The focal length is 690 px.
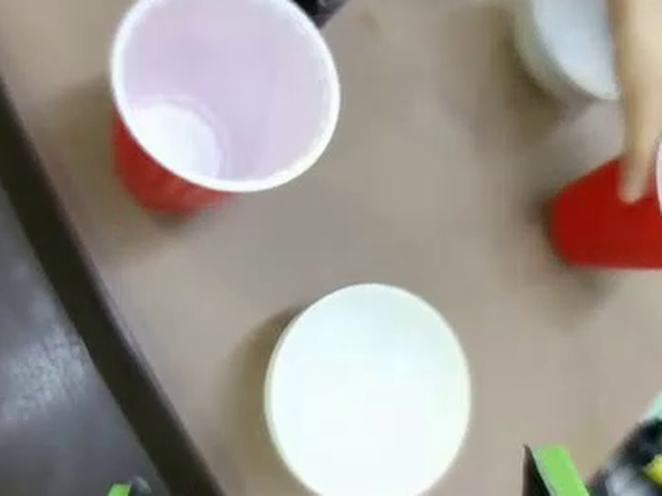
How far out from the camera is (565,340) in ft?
1.599

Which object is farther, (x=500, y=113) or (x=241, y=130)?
(x=500, y=113)

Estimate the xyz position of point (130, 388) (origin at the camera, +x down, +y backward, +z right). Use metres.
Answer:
(0.068, -0.318, -0.095)

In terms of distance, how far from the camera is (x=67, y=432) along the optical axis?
308 millimetres

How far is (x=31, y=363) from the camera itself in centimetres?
30.6

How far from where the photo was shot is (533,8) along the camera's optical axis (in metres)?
0.478

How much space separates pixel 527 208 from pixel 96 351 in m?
0.319

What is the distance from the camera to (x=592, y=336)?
502 millimetres

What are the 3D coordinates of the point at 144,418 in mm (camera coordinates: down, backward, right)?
(84, -321, -90)

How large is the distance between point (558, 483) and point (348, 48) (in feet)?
1.210

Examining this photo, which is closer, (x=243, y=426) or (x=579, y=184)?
(x=243, y=426)

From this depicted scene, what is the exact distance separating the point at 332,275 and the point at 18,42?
22.2 centimetres

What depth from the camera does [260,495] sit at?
1.185ft

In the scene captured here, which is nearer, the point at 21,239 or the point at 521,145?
the point at 21,239

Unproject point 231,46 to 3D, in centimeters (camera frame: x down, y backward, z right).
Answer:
(-9.7, -32.0, -4.7)

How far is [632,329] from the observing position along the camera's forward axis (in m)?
0.527

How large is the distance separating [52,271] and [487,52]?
0.353 m

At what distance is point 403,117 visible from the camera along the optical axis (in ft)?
1.479

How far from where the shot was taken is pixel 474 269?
17.98 inches

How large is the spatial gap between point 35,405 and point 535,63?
0.410 m

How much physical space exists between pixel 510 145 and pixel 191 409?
298mm
